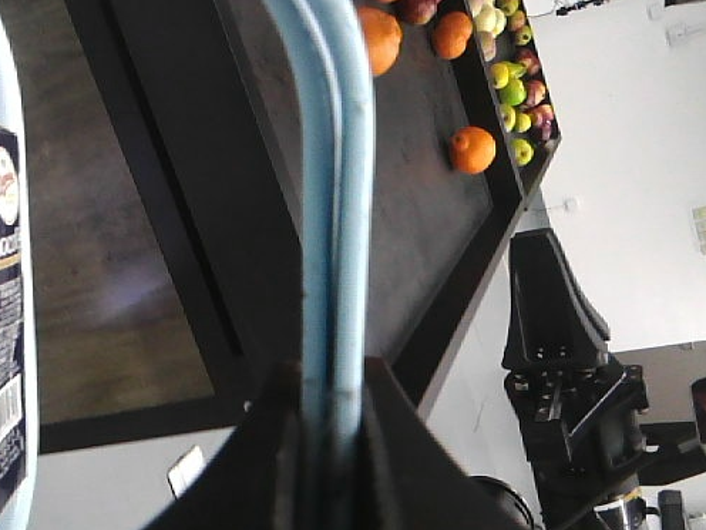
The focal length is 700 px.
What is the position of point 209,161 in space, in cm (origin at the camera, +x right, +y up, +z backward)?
(-13.1, 9.5, -63.7)

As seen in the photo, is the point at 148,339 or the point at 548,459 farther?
the point at 148,339

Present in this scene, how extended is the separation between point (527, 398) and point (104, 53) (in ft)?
1.616

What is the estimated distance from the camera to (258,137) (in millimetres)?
614

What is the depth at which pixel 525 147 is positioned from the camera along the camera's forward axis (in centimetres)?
198.6

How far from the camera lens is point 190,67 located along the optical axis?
24.20 inches

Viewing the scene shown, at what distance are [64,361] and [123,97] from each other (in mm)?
337

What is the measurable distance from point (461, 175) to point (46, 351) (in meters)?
0.920

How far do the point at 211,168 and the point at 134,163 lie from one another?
91mm

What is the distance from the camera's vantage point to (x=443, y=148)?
1394 millimetres

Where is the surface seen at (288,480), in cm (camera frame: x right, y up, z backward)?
(-0.7, -2.5, -8.1)

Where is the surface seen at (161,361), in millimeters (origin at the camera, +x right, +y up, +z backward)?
(-208, -104, -764)

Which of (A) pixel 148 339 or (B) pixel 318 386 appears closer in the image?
(B) pixel 318 386

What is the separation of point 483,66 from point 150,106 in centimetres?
109.9

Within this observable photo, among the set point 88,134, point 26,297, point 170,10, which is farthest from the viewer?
point 88,134

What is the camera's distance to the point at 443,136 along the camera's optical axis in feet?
4.638

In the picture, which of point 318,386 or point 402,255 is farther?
point 402,255

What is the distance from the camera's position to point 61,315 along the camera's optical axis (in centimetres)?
79.5

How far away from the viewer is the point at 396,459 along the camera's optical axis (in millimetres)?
85

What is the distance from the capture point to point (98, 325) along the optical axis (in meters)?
0.780

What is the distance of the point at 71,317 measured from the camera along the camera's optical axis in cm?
79.0

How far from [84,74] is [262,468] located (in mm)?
690

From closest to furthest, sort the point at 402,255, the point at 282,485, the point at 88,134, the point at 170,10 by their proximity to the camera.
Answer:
the point at 282,485 → the point at 170,10 → the point at 88,134 → the point at 402,255
